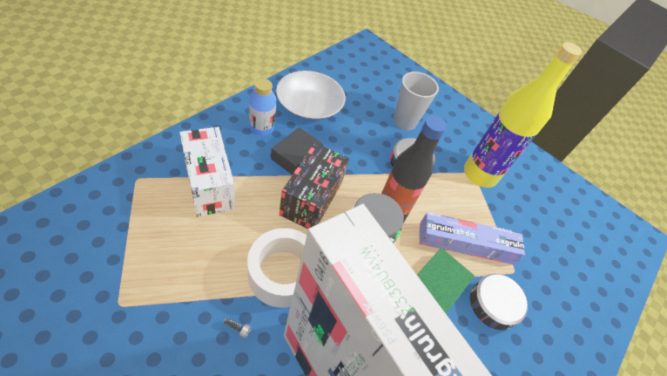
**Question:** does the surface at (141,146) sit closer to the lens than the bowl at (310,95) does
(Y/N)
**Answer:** Y

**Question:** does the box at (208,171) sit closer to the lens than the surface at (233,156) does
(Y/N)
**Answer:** Y

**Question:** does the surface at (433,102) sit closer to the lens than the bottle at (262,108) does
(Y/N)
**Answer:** N

